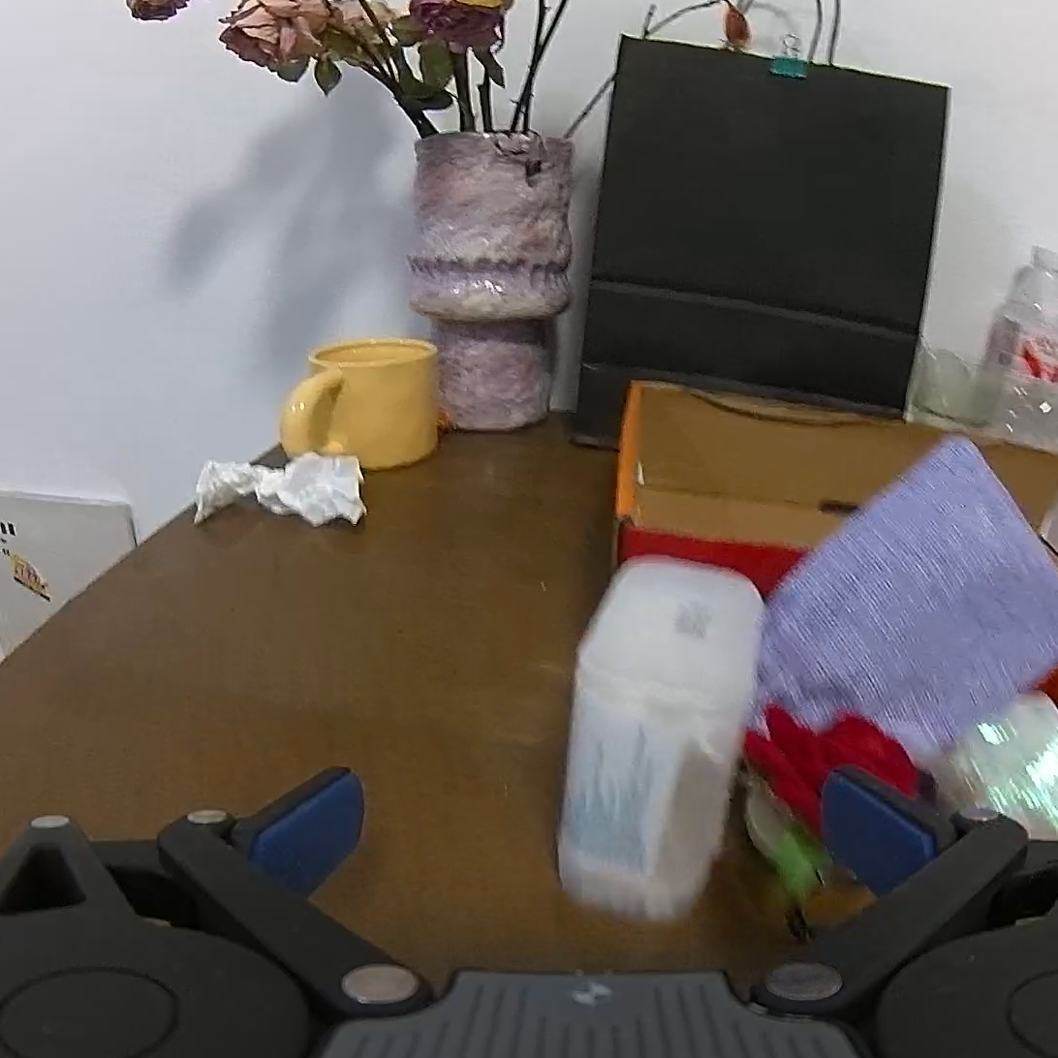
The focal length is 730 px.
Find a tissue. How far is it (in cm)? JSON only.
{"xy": [320, 489], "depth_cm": 42.0}
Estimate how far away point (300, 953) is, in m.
0.063
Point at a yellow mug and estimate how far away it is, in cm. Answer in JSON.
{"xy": [368, 398], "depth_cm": 46.7}
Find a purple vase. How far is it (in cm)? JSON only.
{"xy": [492, 197], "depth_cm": 47.6}
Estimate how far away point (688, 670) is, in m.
0.173
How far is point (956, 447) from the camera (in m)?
0.249
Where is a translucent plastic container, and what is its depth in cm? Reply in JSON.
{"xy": [670, 647], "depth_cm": 17.8}
